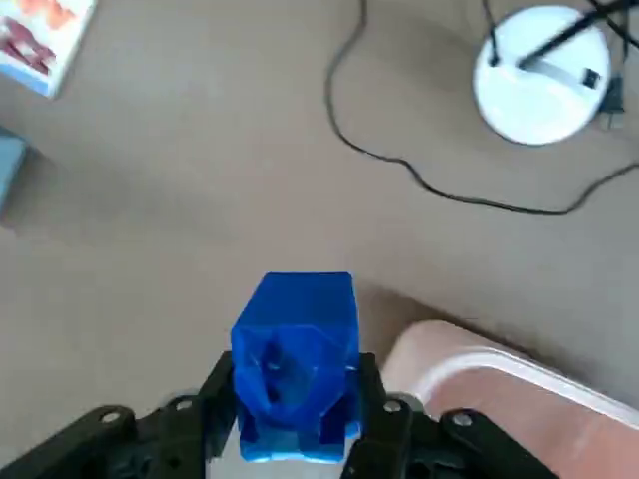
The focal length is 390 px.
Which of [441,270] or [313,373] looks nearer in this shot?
[313,373]

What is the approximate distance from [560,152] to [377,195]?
21.2cm

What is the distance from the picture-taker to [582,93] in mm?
400

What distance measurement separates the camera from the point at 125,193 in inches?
16.83

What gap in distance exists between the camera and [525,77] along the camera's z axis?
0.40 meters

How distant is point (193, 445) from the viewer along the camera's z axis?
8.6cm

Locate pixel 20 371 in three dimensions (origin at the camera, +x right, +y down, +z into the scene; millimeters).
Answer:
(-363, 153, 463)

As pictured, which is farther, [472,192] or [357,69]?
[472,192]

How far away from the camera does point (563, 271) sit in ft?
1.51

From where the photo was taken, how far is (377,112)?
1.376 feet

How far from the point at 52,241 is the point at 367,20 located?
1.390ft

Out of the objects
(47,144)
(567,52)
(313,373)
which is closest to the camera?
(313,373)

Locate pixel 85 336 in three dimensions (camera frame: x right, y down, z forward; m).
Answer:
(-0.281, 0.109, 0.457)

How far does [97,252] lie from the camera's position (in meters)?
0.44

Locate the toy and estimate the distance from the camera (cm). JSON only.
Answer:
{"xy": [296, 363], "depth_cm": 13.1}

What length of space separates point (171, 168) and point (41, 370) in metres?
0.30

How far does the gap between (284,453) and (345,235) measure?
330 millimetres

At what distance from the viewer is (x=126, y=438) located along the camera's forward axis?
0.325 ft
